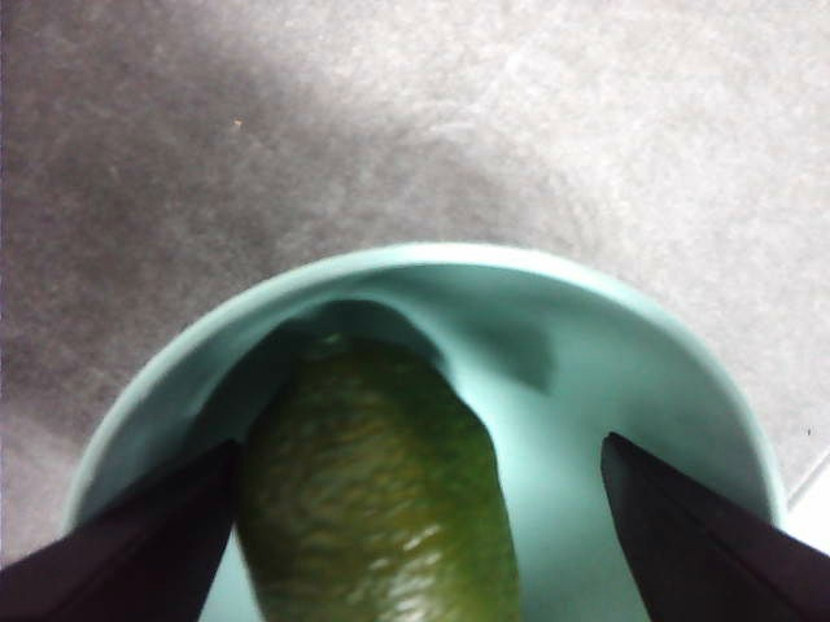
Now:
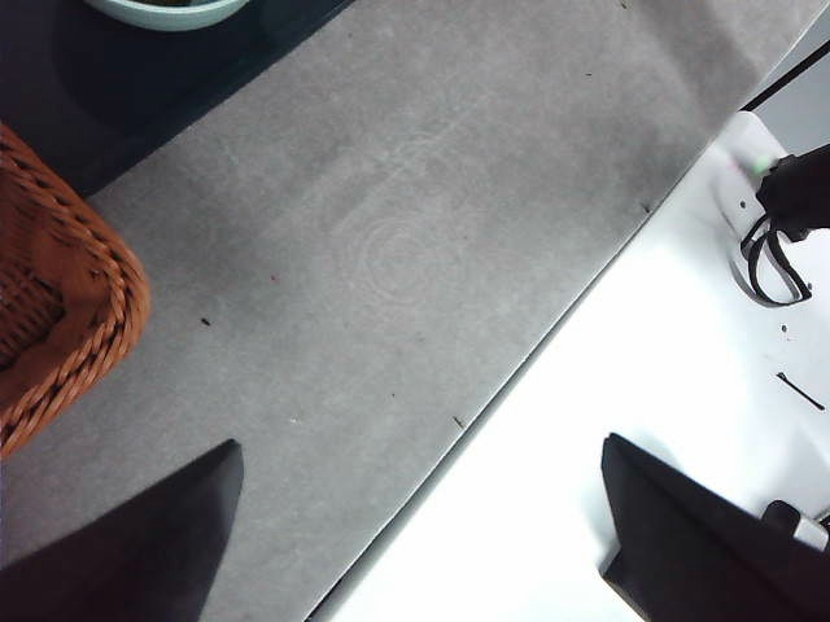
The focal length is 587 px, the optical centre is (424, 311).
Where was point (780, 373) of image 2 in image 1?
out of view
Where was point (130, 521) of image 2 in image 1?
on the gripper
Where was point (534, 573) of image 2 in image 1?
out of view
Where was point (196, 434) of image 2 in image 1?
out of view
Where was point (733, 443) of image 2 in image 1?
out of view
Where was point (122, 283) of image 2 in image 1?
out of view
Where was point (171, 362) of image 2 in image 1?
out of view
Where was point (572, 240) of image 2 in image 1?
out of view
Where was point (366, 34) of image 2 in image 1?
out of view
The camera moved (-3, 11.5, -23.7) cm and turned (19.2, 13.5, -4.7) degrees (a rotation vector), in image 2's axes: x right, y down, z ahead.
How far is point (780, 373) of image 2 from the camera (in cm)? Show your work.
Match in image 1: out of view, so can't triangulate
Depth by eye: about 46.9 cm
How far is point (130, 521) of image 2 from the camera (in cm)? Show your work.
Match in image 1: it moves with the camera, so can't triangulate
Depth by eye: about 8.8 cm
